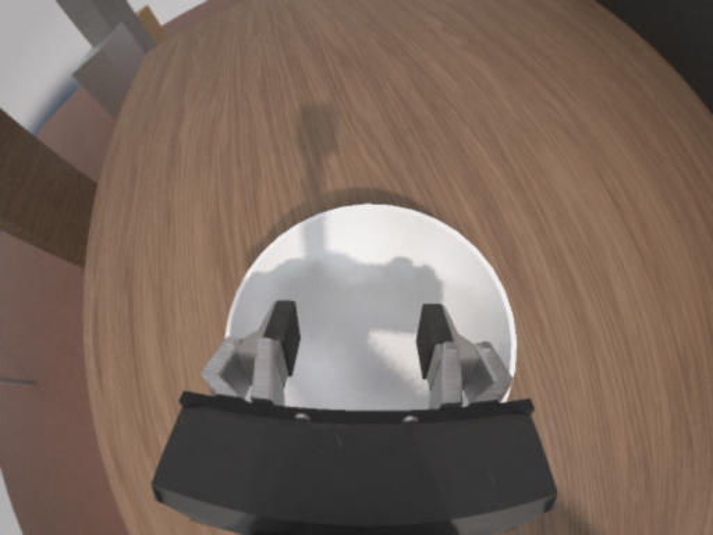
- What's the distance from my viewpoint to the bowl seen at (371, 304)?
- around 20.2 centimeters
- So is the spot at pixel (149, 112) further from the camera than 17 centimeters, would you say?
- yes
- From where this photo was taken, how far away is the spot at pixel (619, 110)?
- around 23.2 centimeters
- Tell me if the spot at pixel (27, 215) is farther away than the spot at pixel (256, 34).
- yes
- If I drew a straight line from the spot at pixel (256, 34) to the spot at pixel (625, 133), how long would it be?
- around 55.5 centimeters
